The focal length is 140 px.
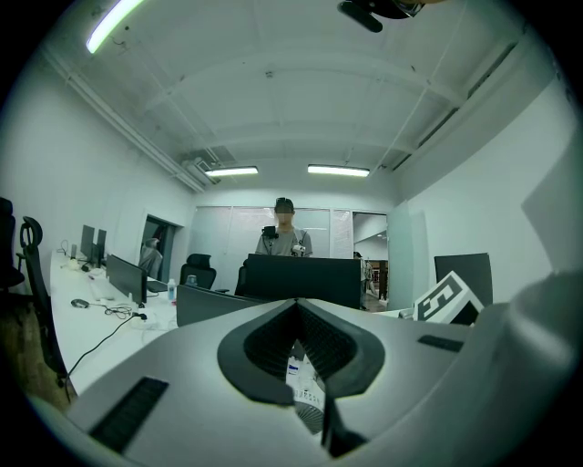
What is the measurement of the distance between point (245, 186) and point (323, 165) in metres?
1.977

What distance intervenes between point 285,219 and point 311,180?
2.189m

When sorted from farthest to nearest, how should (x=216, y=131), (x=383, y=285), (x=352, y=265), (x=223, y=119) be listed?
1. (x=383, y=285)
2. (x=216, y=131)
3. (x=223, y=119)
4. (x=352, y=265)

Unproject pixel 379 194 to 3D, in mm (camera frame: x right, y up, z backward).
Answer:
(2102, 915, -2978)

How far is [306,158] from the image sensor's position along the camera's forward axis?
3.153 meters

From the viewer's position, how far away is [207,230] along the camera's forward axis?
10.061 ft

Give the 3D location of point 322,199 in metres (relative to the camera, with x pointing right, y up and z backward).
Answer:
(0.673, 0.746, -3.026)

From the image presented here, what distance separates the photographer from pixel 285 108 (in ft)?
6.179

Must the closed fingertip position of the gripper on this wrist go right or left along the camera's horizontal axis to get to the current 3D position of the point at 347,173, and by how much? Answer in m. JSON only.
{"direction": "right", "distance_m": 0.991}

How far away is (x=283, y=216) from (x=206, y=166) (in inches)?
107.33

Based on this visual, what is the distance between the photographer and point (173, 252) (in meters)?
2.971

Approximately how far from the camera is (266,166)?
3.296 meters

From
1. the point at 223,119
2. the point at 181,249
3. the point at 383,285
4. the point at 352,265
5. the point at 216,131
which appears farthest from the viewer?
the point at 383,285

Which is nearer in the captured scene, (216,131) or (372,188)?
(216,131)

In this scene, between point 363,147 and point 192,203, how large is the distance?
14.753 ft

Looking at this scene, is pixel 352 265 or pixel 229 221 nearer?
pixel 352 265

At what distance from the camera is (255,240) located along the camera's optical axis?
115.36 inches

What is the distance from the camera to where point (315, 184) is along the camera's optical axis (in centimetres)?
311.4

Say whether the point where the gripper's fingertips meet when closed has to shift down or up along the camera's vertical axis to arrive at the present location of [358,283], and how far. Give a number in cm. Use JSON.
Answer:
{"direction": "down", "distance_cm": 21.2}

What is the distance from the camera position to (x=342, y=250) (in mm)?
2766

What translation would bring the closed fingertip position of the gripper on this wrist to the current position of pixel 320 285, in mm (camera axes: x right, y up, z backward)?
(131, -218, -563)

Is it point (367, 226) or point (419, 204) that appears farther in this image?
point (367, 226)

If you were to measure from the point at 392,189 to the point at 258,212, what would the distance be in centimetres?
339.2

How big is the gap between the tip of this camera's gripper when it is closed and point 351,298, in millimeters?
671

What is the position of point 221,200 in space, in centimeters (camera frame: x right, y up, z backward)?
(-180.6, 81.1, -321.0)

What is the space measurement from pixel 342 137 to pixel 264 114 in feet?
4.850

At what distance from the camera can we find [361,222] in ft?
10.718
